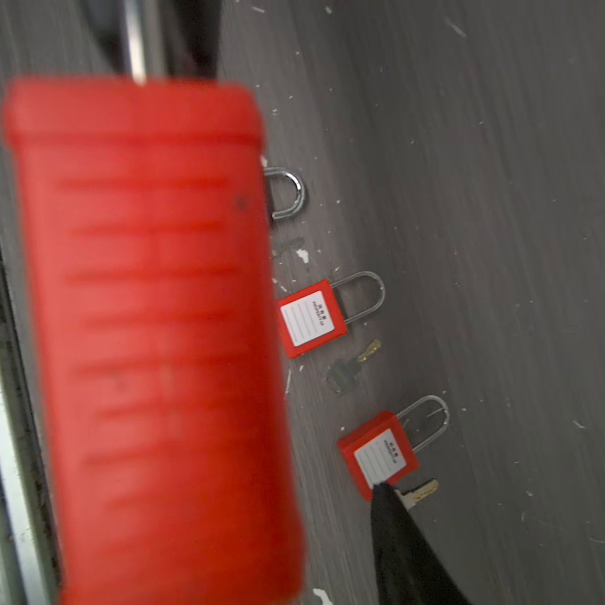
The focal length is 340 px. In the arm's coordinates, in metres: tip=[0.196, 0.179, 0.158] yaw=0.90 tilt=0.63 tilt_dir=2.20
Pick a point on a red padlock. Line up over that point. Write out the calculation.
Red padlock: pixel (377, 452)
Going straight down, the gripper lands at: (270, 410)
Gap right in the picture ~ 0.072 m
Gap up in the picture ~ -0.027 m
Picture right, in the arm's axes = (cos(yaw), sin(yaw)) = (cos(0.90), sin(0.90)) = (0.622, 0.783)
Picture up, in the arm's axes = (-sin(yaw), cos(yaw)) = (-0.783, 0.622)
Move = gap right * picture right + gap up * picture up = 0.072 * (0.622, 0.783) + (-0.027) * (-0.783, 0.622) = (0.066, 0.040) m
Target = tip + move = (0.196, 0.179) + (0.066, 0.040) = (0.262, 0.219) m
Length of the move = sqrt(0.066**2 + 0.040**2) = 0.077 m
Lined up to begin with (within 0.02 m)? 0.077 >= 0.02, so no
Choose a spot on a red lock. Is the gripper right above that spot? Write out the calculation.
Red lock: pixel (313, 324)
Going straight down, the gripper lands at: (270, 410)
Gap right in the picture ~ 0.027 m
Gap up in the picture ~ 0.056 m
Picture right, in the arm's axes = (cos(yaw), sin(yaw)) = (cos(0.90), sin(0.90)) = (0.622, 0.783)
Picture up, in the arm's axes = (-sin(yaw), cos(yaw)) = (-0.783, 0.622)
Move = gap right * picture right + gap up * picture up = 0.027 * (0.622, 0.783) + 0.056 * (-0.783, 0.622) = (-0.027, 0.056) m
Target = tip + move = (0.196, 0.179) + (-0.027, 0.056) = (0.169, 0.235) m
Length of the move = sqrt((-0.027)**2 + 0.056**2) = 0.062 m
Lined up (within 0.02 m)? 0.062 >= 0.02, so no
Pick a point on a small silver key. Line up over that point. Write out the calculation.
Small silver key: pixel (431, 486)
Going straight down, the gripper lands at: (270, 410)
Gap right in the picture ~ 0.123 m
Gap up in the picture ~ -0.058 m
Picture right, in the arm's axes = (cos(yaw), sin(yaw)) = (cos(0.90), sin(0.90)) = (0.622, 0.783)
Picture up, in the arm's axes = (-sin(yaw), cos(yaw)) = (-0.783, 0.622)
Move = gap right * picture right + gap up * picture up = 0.123 * (0.622, 0.783) + (-0.058) * (-0.783, 0.622) = (0.122, 0.060) m
Target = tip + move = (0.196, 0.179) + (0.122, 0.060) = (0.318, 0.239) m
Length of the move = sqrt(0.122**2 + 0.060**2) = 0.136 m
Lined up to begin with (within 0.02 m)? 0.136 >= 0.02, so no
